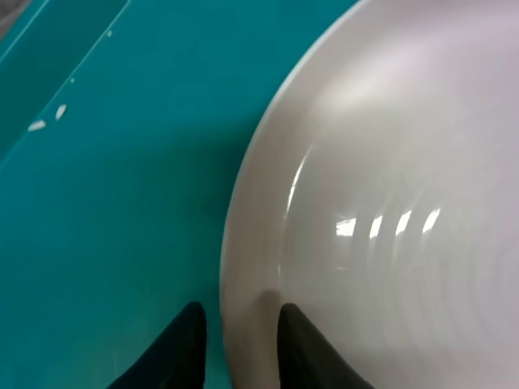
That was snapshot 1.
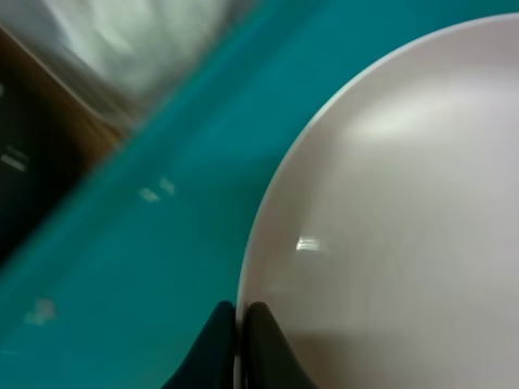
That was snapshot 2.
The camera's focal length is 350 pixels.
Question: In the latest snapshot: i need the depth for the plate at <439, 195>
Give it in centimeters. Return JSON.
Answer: {"estimate_cm": 10.6}

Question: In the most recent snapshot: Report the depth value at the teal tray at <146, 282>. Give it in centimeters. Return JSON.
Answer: {"estimate_cm": 14.9}

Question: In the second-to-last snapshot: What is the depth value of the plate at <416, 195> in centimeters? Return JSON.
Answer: {"estimate_cm": 10.9}

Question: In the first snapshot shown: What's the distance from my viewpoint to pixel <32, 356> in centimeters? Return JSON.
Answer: {"estimate_cm": 11.5}

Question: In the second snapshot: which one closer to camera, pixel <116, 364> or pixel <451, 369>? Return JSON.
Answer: {"estimate": "pixel <451, 369>"}

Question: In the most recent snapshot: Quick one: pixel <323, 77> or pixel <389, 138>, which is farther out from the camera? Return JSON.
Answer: {"estimate": "pixel <323, 77>"}

